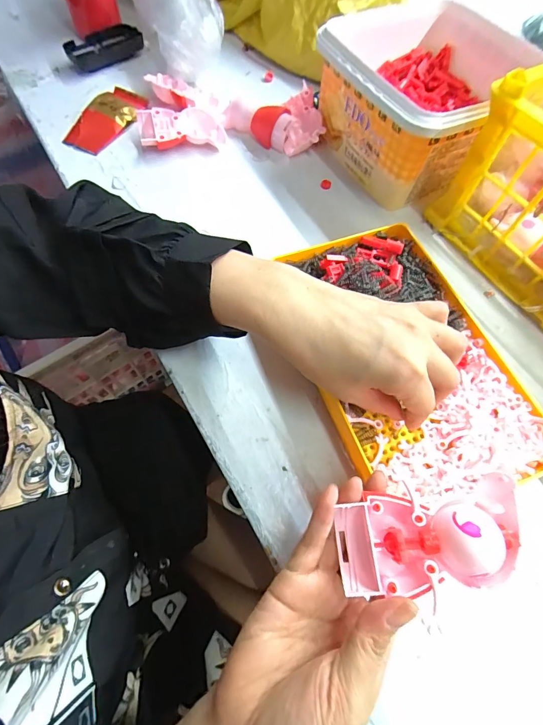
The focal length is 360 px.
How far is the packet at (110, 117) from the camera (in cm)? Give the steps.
Edges: (131, 92), (78, 150)
Physical size ≈ 10.3 cm
Size in pixels = √((131 − 78)² + (150 − 92)²) = 79 px
Depth = focal length × physical size ÷ size in pixels = 360 × 10.3 ÷ 79 = 46.9 cm
